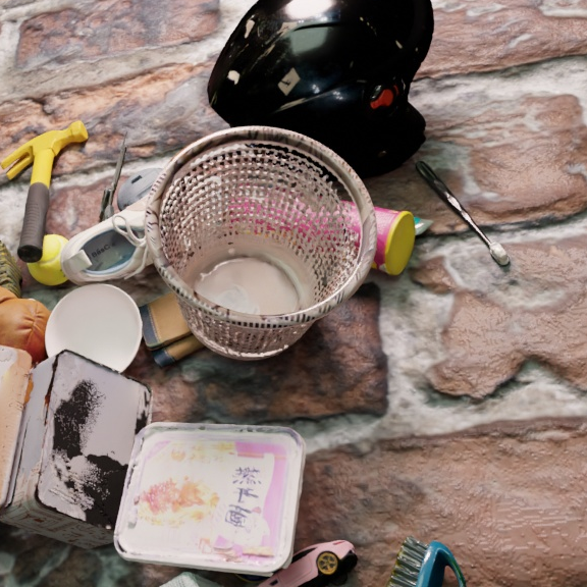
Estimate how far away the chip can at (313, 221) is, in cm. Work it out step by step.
Opposite edges: (229, 205), (403, 270)
True size across the line of sight ≈ 21.6 cm
Size in pixels = √((403 - 229)² + (270 - 205)²) = 186 px
Focal length ≈ 940 px
Distance from the camera = focal length × true size / size in pixels = 940 × 21.6 / 186 = 109.2 cm
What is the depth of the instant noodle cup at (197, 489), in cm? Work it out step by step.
Opposite edges: (120, 502), (299, 502)
True size across the line of sight ≈ 16.9 cm
Size in pixels = 299 - 120 = 179 px
Distance from the camera = focal length × true size / size in pixels = 940 × 16.9 / 179 = 88.7 cm
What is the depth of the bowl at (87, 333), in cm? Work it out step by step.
Opposite edges: (45, 328), (142, 328)
True size across the line of sight ≈ 11.4 cm
Size in pixels = 142 - 45 = 97 px
Distance from the camera = focal length × true size / size in pixels = 940 × 11.4 / 97 = 110.5 cm
